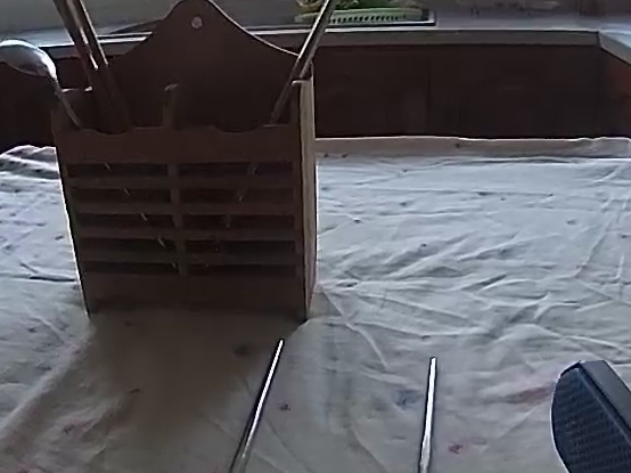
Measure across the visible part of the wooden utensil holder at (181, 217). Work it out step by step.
Physical span ~ 14.9 cm
Edges: (71, 230), (316, 198)
Span in pixels = sqrt((316 - 71)**2 + (230 - 198)**2) = 247 px
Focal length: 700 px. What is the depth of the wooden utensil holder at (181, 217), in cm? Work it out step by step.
Depth = focal length * physical span / span in pixels = 700 * 14.9 / 247 = 42.2 cm
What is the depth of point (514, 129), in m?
1.385
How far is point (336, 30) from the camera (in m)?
1.454
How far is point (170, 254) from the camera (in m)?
0.408
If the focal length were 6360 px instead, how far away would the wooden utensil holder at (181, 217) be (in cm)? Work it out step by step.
Depth = focal length * physical span / span in pixels = 6360 * 14.9 / 247 = 383.7 cm
